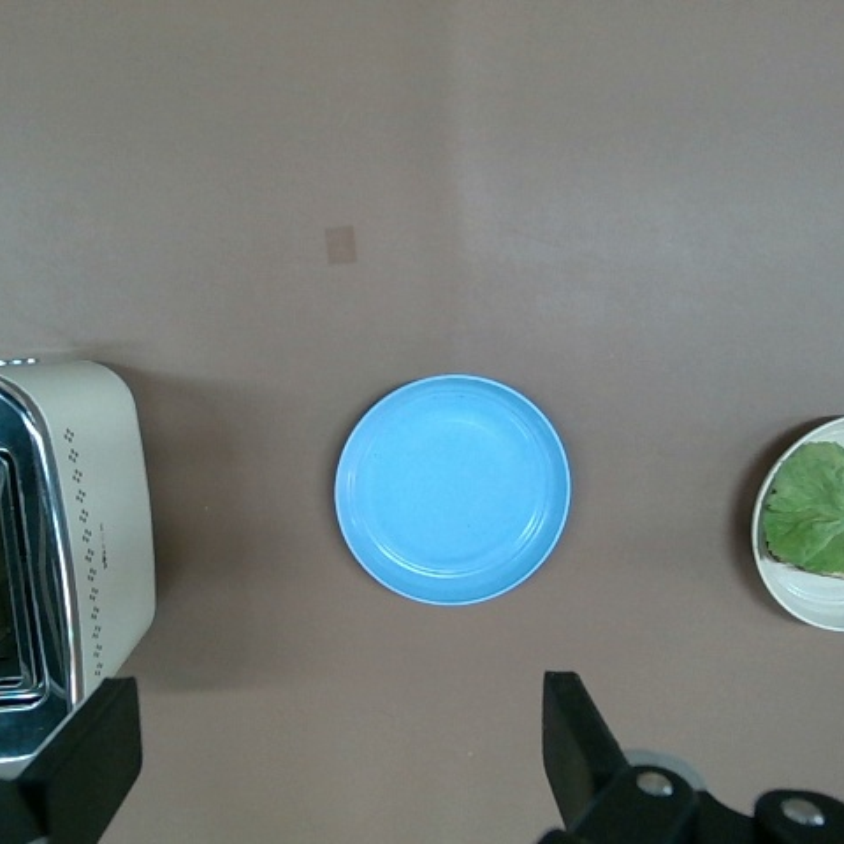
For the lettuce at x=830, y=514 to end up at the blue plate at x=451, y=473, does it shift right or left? left
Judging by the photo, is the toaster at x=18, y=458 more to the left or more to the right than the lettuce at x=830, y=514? left
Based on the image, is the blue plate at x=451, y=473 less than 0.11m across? no
